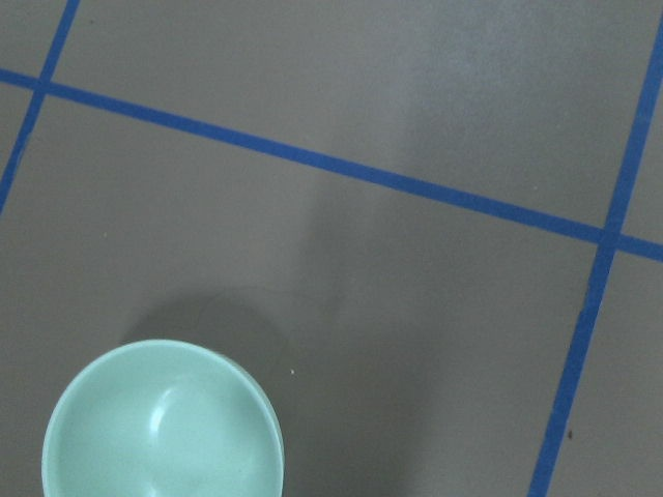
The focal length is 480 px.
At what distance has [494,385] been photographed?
0.942ft

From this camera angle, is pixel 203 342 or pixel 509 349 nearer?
pixel 509 349

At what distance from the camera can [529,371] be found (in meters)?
0.286

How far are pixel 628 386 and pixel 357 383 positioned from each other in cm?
15.8

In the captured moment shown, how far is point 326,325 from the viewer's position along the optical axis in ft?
0.994

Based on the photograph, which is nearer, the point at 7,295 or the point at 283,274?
the point at 283,274

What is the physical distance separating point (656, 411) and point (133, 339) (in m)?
0.324

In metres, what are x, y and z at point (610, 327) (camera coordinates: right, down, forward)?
(0.165, 0.048, 0.282)

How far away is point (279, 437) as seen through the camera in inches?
9.93

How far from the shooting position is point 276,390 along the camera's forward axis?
0.303 meters

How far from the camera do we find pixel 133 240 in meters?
0.323

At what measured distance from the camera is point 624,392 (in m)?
0.278

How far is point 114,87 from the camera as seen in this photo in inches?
13.26

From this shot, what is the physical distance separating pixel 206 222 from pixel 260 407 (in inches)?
5.12

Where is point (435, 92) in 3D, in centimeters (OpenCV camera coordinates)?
(6.7, -10.0, 30.8)

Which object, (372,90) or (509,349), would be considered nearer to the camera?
(509,349)

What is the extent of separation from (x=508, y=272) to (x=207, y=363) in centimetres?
18.5

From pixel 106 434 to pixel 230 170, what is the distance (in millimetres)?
180

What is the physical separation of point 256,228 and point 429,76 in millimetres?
150

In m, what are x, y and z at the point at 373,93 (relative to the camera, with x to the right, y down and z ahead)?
(0.027, -0.100, 0.313)

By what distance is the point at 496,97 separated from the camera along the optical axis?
0.994 feet
